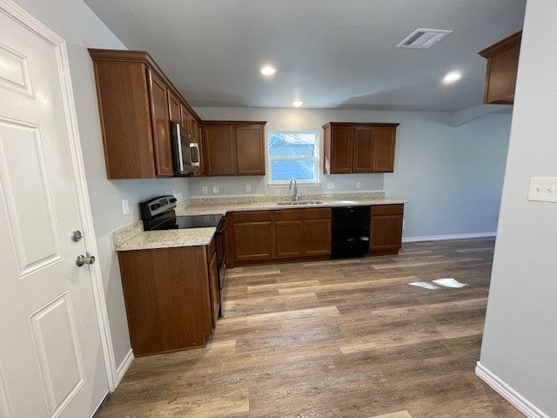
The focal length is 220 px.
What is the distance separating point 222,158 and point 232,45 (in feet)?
5.87

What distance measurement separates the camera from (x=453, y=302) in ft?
7.91

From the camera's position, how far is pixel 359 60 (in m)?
2.21

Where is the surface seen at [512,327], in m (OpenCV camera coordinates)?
(1.43, 0.73, 1.35)

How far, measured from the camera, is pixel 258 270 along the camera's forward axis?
11.0 ft

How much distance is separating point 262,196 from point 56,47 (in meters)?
3.00

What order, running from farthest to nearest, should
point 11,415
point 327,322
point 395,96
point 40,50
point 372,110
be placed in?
point 372,110 → point 395,96 → point 327,322 → point 40,50 → point 11,415

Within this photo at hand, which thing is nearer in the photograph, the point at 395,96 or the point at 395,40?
the point at 395,40

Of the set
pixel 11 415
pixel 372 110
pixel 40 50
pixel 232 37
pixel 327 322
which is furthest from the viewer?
pixel 372 110

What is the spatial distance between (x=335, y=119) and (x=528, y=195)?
10.4 feet

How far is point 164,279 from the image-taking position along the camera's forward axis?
66.9 inches

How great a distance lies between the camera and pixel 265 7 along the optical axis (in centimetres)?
147

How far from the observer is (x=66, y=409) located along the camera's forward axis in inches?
44.3

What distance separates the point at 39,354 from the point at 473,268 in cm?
453

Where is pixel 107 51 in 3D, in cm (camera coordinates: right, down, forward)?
(-110, -101, 141)

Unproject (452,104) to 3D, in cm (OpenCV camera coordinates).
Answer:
(294, -178, 373)

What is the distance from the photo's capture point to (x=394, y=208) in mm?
3701

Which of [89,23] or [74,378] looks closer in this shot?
[74,378]

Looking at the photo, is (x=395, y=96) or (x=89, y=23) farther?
(x=395, y=96)

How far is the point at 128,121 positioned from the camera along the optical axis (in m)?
1.51

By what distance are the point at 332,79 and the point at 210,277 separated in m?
2.57

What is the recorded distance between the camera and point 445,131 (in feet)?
14.0

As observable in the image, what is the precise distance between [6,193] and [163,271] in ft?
3.22
